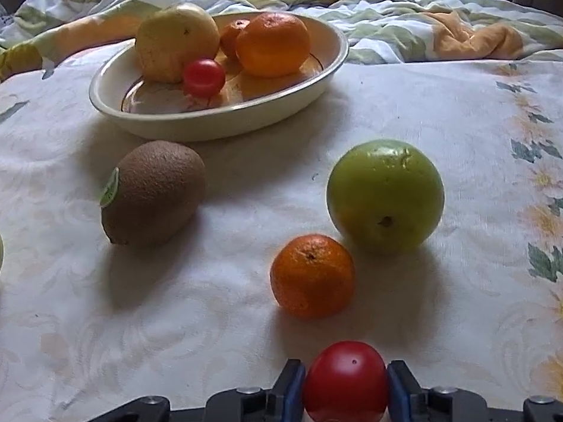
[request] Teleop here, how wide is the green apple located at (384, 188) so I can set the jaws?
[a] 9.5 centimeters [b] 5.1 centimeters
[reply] b
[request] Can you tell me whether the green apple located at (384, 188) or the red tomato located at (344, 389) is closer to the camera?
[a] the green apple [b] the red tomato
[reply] b
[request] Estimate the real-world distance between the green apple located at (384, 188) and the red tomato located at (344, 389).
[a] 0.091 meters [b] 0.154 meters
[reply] a
